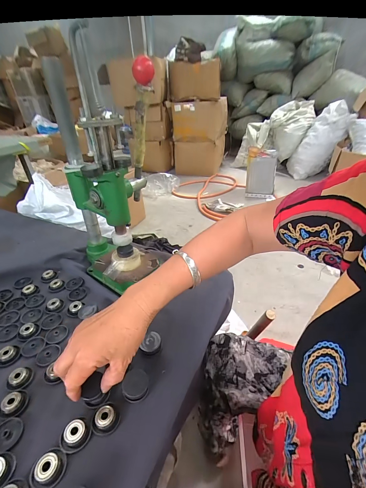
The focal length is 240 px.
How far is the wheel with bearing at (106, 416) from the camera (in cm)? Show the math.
Edges: (106, 403), (106, 433)
Real span ≈ 3.6 cm
Span in the image = 433 - 403 = 30 px
Distance = focal length · real span / span in the image = 240 · 3.6 / 30 = 28.8 cm
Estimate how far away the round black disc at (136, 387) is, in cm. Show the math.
Edges: (134, 368), (134, 401)
Real span ≈ 4.5 cm
Span in the image = 401 - 368 = 33 px
Distance = focal length · real span / span in the image = 240 · 4.5 / 33 = 32.7 cm
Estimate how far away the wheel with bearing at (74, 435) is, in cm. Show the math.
Edges: (75, 418), (75, 452)
Real span ≈ 3.9 cm
Span in the image = 452 - 418 = 34 px
Distance = focal length · real span / span in the image = 240 · 3.9 / 34 = 27.5 cm
